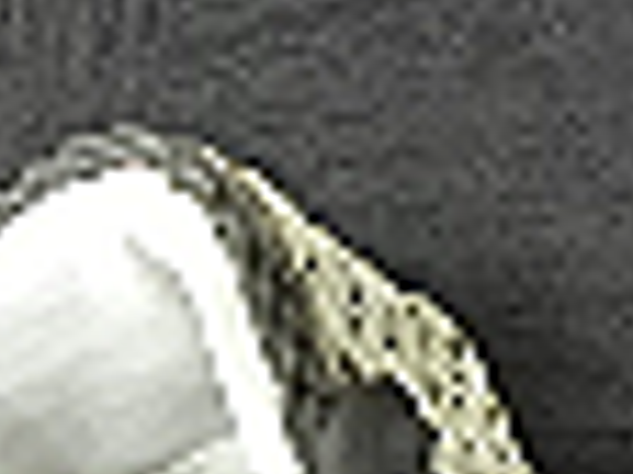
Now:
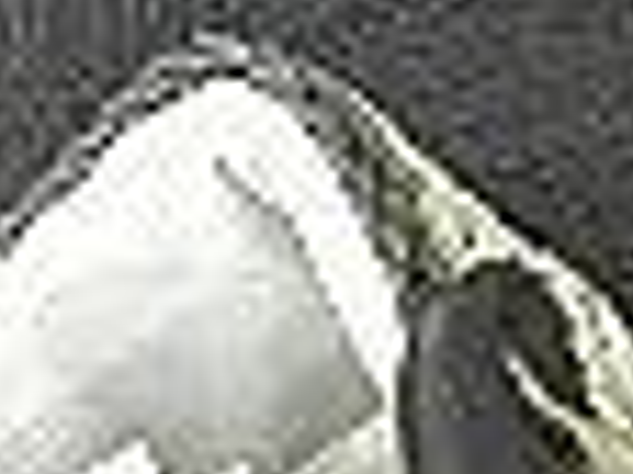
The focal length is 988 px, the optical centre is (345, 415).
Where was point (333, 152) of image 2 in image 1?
[237, 260]
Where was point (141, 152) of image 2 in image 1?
[56, 218]
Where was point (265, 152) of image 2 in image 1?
[173, 243]
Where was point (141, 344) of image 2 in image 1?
[38, 376]
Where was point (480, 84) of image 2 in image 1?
[392, 114]
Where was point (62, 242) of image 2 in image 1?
out of view
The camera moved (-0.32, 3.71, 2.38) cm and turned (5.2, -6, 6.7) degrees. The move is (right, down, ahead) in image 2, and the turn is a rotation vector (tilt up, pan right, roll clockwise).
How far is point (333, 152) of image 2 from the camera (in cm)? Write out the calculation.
Same point in image 1: (237, 260)
Lens distortion: small
Without the rotation = (237, 260) rotated by (-5.2, 6, -6.7) degrees = (329, 359)
Parallax in y = 359 − 152 = 207 px
Pixels from centre = 359 − 415 = -56 px
Depth = (focal length × move down − pixels from centre × move ahead) / parallax = (988 × 3.71 − (-56) × 2.38) / 207 = (3665.48 − (-133.28)) / 207 = 3798.76 / 207 = 18.4 cm
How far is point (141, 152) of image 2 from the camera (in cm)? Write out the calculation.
Same point in image 1: (56, 218)
Lens distortion: small
Without the rotation = (56, 218) rotated by (-5.2, 6, -6.7) degrees = (153, 341)
Parallax in y = 341 − 152 = 189 px
Pixels from centre = 341 − 415 = -74 px
Depth = (focal length × move down − pixels from centre × move ahead) / parallax = (988 × 3.71 − (-74) × 2.38) / 189 = (3665.48 − (-176.12)) / 189 = 3841.6 / 189 = 20.3 cm
